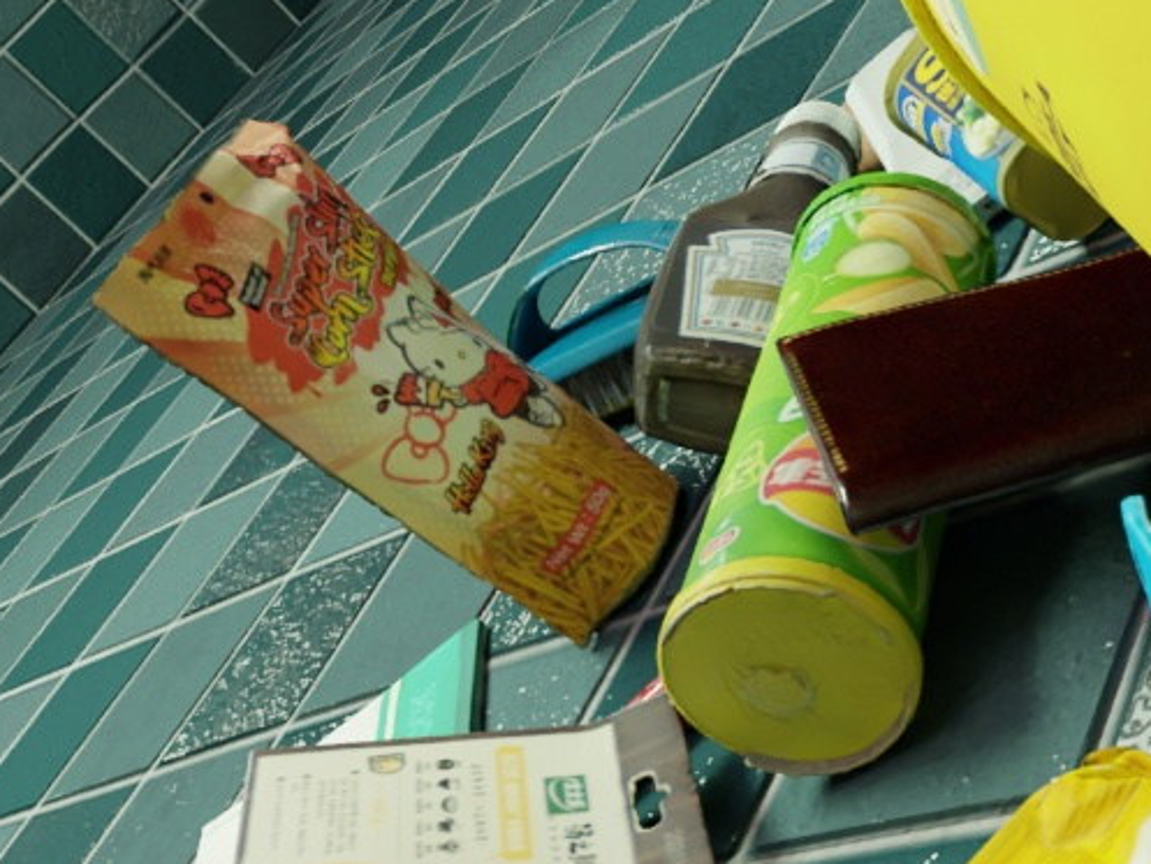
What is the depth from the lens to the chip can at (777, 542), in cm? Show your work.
Edges: (948, 189), (757, 767)
True span across the line of sight ≈ 18.5 cm
Span in the image = √((948 - 757)² + (767 - 189)²) = 609 px
Focal length ≈ 2130 px
Distance = focal length · true span / span in the image = 2130 · 18.5 / 609 = 64.7 cm
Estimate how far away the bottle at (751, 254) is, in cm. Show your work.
Edges: (827, 101), (650, 438)
True span across the line of sight ≈ 14.4 cm
Span in the image = √((827 - 650)² + (438 - 101)²) = 381 px
Distance = focal length · true span / span in the image = 2130 · 14.4 / 381 = 80.5 cm
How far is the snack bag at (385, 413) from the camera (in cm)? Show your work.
Edges: (170, 202), (633, 594)
True span across the line of sight ≈ 21.8 cm
Span in the image = √((633 - 170)² + (594 - 202)²) = 607 px
Distance = focal length · true span / span in the image = 2130 · 21.8 / 607 = 76.5 cm
